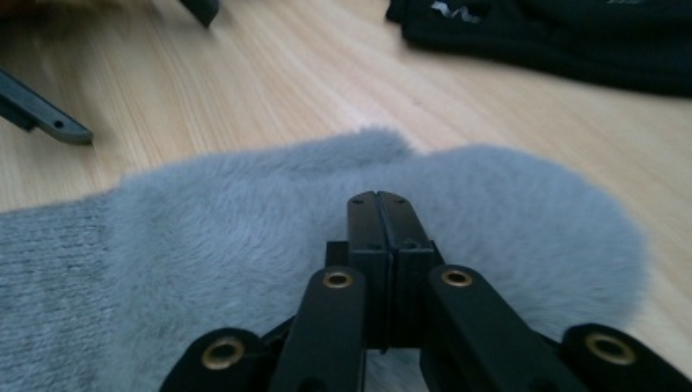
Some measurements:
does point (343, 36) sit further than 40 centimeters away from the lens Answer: No
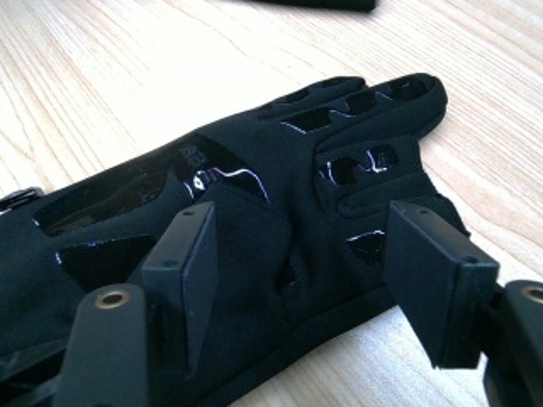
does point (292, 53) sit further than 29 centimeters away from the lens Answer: No
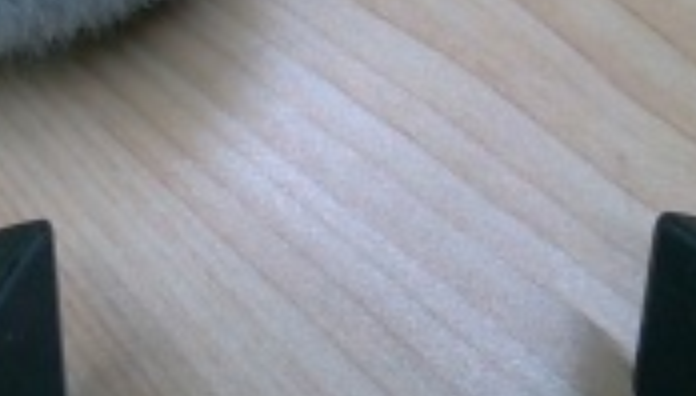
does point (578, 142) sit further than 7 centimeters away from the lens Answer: Yes
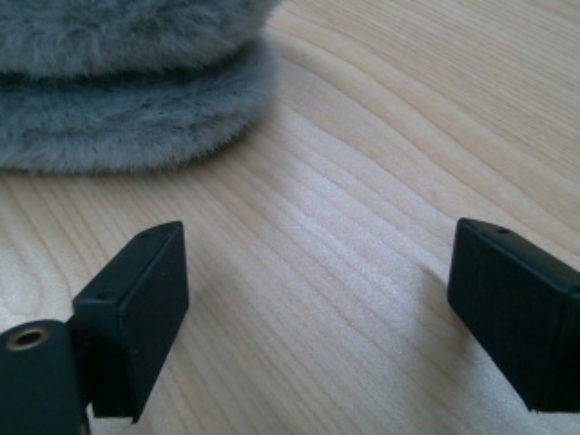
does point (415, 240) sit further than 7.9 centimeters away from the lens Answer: Yes
